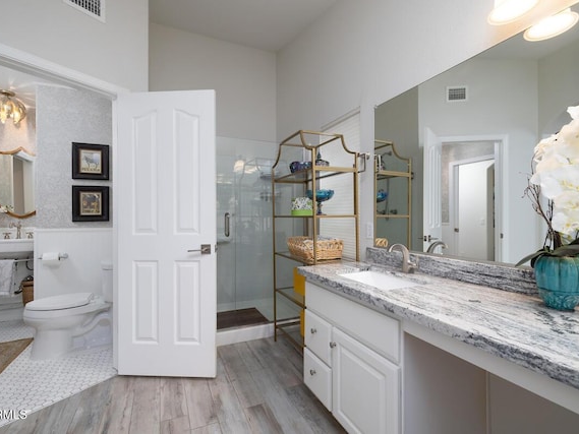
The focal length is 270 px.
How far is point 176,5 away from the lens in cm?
244

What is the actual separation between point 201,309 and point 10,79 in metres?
3.05

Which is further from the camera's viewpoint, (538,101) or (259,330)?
(259,330)

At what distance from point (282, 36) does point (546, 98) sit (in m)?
2.57

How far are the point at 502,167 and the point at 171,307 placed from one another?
2.13 meters

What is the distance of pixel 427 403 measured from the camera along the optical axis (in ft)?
3.60

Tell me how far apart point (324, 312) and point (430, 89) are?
1386mm

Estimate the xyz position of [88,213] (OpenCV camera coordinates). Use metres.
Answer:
(-2.14, -0.03, 2.78)

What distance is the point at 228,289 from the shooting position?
9.86 ft

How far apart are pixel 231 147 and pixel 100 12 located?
4.81 feet

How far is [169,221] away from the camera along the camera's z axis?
1.94m

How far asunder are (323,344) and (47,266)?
2.90 m

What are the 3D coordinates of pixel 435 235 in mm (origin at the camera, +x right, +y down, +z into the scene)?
(822, 105, 1574)

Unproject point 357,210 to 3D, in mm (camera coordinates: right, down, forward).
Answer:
(515, -46, 2094)

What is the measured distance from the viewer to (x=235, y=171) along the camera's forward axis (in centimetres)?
297

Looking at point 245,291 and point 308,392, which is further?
point 245,291

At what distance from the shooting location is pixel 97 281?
2823mm

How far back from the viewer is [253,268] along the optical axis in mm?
3106

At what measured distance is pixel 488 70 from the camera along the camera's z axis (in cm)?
130

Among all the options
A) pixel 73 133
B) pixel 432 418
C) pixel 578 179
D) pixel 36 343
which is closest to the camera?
pixel 578 179

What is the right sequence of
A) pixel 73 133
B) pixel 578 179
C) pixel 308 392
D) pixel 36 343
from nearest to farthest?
pixel 578 179
pixel 308 392
pixel 36 343
pixel 73 133

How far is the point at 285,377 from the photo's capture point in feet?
6.42

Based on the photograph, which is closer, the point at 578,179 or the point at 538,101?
the point at 578,179
